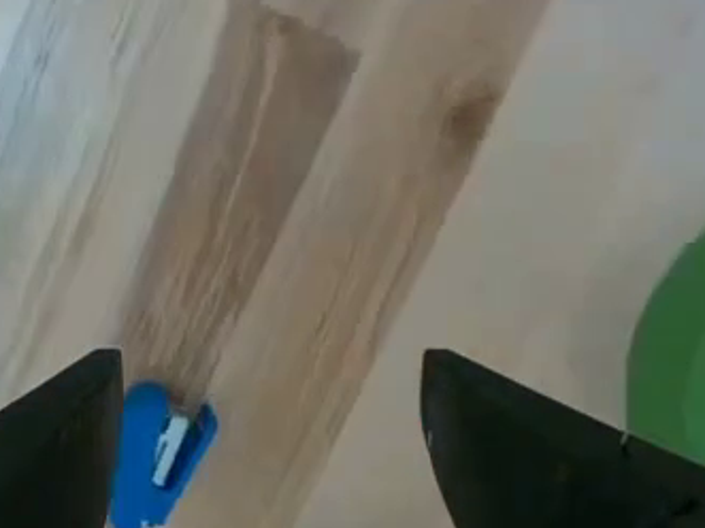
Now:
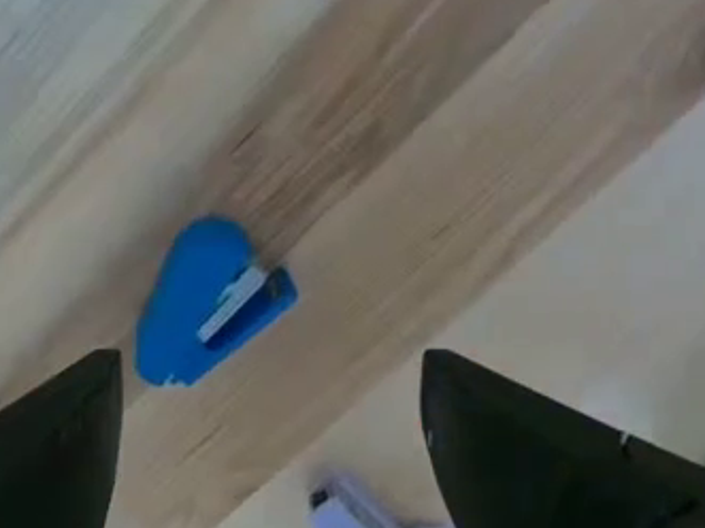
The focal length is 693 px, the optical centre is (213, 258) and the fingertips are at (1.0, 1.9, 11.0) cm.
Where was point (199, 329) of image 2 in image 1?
[153, 476]
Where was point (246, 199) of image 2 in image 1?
[158, 362]
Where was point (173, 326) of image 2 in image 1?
[133, 481]
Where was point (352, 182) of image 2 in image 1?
[234, 317]
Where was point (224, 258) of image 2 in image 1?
[154, 415]
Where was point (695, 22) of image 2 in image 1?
[435, 117]
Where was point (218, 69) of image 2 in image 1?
[101, 277]
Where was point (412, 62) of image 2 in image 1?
[239, 224]
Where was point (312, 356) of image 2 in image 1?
[257, 466]
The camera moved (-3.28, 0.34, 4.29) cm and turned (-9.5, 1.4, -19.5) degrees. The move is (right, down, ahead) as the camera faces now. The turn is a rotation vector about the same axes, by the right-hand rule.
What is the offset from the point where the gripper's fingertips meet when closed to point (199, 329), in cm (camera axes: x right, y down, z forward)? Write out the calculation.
Match in image 1: (153, 476)
Lens distortion: small
Without the rotation = (153, 476) rotated by (9.5, -1.4, 19.5) degrees = (90, 324)
Parallax in x = 90 − 199 = -109 px
Pixels from centre = 90 − 213 = -123 px
Depth = (focal length × move right − pixels from centre × move ahead) / parallax = (693 × (-3.28) − (-123) × 4.29) / (-109) = (-2273.04 − (-527.67)) / (-109) = -1745.37 / (-109) = 16.0 cm
Right of the camera = (x − centre x) × depth / focal length = (199 − 213) × 16.0 / 693 = -0.3 cm
Down from the camera = (y − centre y) × depth / focal length = (329 − 258) × 16.0 / 693 = 1.6 cm
Offset = (right, down, depth) − fingertips = (-0.3, 1.6, 16.0) − (1.0, 1.9, 11.0) = (-1.3, -0.3, 5.0) cm
Between the fingers? no
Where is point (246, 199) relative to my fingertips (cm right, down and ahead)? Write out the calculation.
Match in image 1: (158, 362)
Lens distortion: small
Without the rotation = (158, 362) rotated by (9.5, -1.4, 19.5) degrees = (130, 222)
Parallax in x = 130 − 246 = -116 px
Pixels from centre = 130 − 213 = -83 px
Depth = (focal length × move right − pixels from centre × move ahead) / parallax = (693 × (-3.28) − (-83) × 4.29) / (-116) = (-2273.04 − (-356.07)) / (-116) = -1916.97 / (-116) = 16.5 cm
Right of the camera = (x − centre x) × depth / focal length = (246 − 213) × 16.5 / 693 = 0.8 cm
Down from the camera = (y − centre y) × depth / focal length = (199 − 258) × 16.5 / 693 = -1.4 cm
Offset = (right, down, depth) − fingertips = (0.8, -1.4, 16.5) − (1.0, 1.9, 11.0) = (-0.2, -3.3, 5.5) cm
Between the fingers? no
